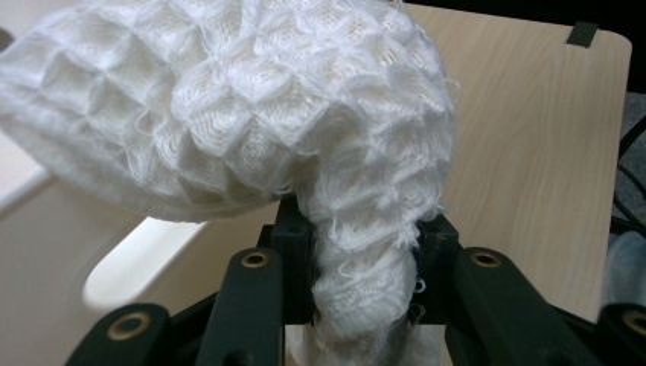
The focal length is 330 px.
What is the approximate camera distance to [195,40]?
75mm

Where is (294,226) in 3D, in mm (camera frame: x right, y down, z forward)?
(-7, 10, 79)

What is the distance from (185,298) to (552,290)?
0.223 metres

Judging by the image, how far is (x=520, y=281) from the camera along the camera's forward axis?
64 mm

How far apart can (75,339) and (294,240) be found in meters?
0.205

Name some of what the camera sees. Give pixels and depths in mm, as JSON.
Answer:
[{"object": "white waffle-knit cloth", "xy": [252, 115], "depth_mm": 69}]

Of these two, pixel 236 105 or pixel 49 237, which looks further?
pixel 49 237

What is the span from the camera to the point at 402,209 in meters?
0.078

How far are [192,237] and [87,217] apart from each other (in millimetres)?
93

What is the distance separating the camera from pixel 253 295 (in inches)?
2.40

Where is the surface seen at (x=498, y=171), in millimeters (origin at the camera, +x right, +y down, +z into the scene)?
(133, -9, 249)

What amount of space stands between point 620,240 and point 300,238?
0.284 meters

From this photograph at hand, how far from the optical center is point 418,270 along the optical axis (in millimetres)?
79

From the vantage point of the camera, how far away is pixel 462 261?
71mm

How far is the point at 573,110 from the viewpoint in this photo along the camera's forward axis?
0.914 ft

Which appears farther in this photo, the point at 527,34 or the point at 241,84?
the point at 527,34

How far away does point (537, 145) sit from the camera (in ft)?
0.852

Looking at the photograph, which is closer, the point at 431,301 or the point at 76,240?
the point at 431,301
